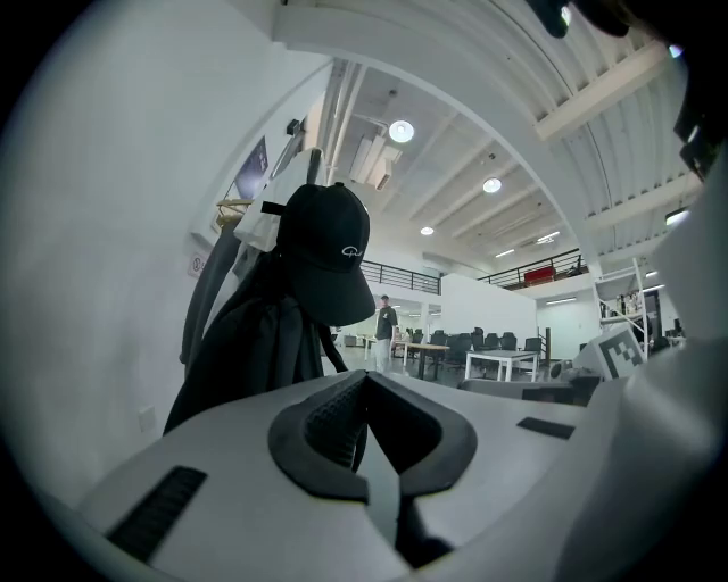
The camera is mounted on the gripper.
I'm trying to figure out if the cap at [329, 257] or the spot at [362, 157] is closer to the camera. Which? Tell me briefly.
Looks like the cap at [329, 257].
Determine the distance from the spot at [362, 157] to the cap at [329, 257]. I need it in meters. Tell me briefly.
Close to 4.87 m.
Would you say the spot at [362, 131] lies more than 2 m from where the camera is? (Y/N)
Y
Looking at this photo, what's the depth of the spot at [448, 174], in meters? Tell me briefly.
It's about 4.45 m away.
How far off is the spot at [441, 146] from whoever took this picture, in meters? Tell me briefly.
About 3.58 m from the camera.
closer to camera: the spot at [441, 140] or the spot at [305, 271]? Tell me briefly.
The spot at [305, 271] is closer.
